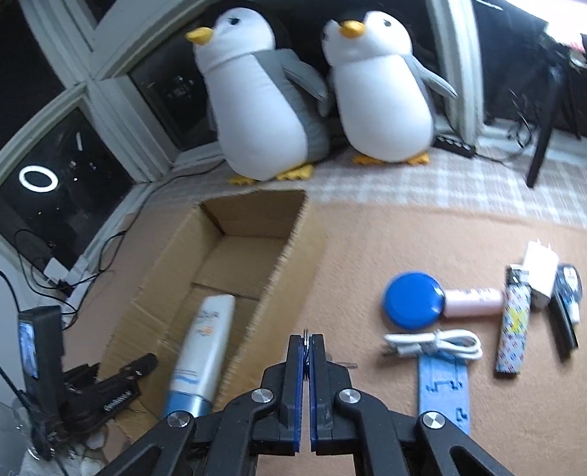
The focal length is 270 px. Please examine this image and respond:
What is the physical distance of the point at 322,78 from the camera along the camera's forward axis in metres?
0.319

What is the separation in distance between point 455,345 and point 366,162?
0.272 metres

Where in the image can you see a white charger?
(540, 276)

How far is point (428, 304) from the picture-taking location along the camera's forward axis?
18.8 cm

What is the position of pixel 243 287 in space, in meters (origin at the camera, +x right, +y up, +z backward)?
(-0.054, -0.052, -0.282)

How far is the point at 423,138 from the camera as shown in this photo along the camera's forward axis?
30.0 cm

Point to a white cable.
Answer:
(435, 346)

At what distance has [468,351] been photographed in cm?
15.0

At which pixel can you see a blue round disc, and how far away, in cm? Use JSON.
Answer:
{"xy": [414, 301], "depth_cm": 19.5}

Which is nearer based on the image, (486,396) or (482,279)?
(486,396)

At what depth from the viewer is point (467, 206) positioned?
25.3cm

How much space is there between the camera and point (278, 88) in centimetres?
32.6

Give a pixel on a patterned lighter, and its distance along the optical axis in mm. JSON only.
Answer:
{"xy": [510, 326], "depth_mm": 142}

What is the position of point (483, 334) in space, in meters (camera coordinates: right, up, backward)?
(0.151, -0.071, -0.164)

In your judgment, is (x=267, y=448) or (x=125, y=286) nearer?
(x=267, y=448)

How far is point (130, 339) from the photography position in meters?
0.246

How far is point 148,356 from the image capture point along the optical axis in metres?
0.249

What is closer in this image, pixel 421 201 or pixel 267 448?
pixel 267 448

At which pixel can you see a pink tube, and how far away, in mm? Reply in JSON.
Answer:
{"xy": [472, 301], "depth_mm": 169}

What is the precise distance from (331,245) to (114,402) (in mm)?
264

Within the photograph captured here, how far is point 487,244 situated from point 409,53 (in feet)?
0.772

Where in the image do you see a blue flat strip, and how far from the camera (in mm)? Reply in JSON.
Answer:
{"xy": [443, 387], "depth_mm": 148}

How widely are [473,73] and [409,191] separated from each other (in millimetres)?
204
